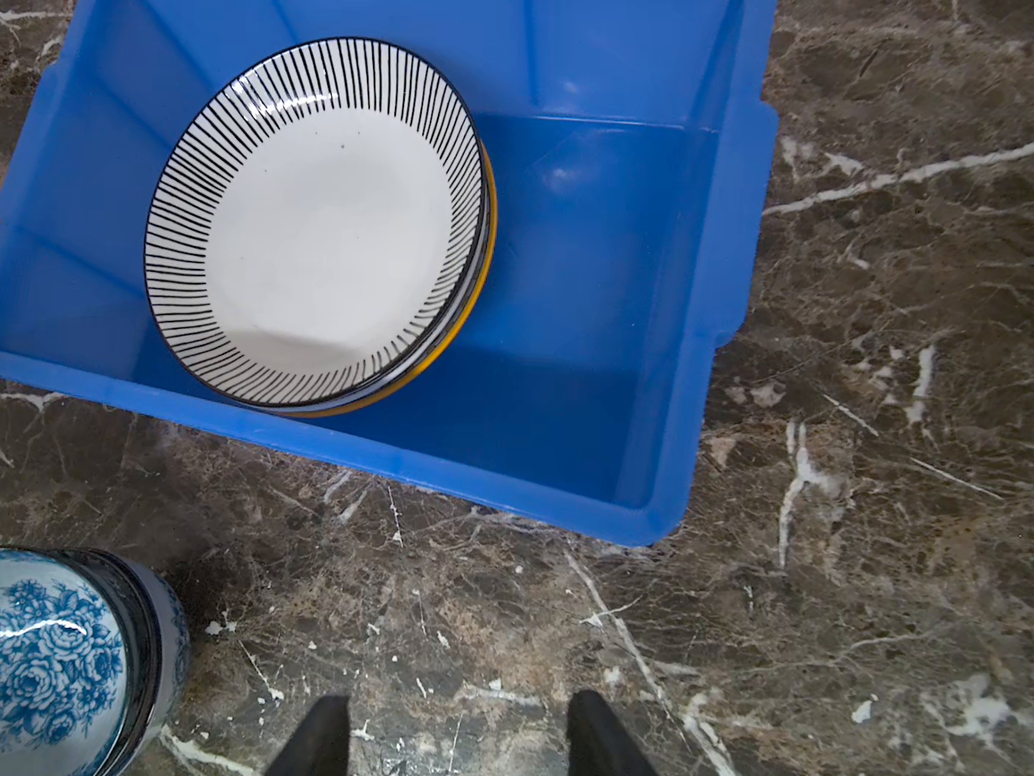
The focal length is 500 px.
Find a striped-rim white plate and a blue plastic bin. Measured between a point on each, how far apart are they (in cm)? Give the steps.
Striped-rim white plate: at (319, 211), depth ≈ 30.8 cm
Blue plastic bin: at (550, 417), depth ≈ 28.1 cm
Difference in the image plane ≈ 18.3 cm
Depth difference = 30.8 - 28.1 = 2.7 cm
Distance = √(difference in the image plane² + depth difference²) = √(18.3² + 2.7²) = 18.5 cm
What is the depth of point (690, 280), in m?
0.19
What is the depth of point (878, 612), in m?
0.24
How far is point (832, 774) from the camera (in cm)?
23.2
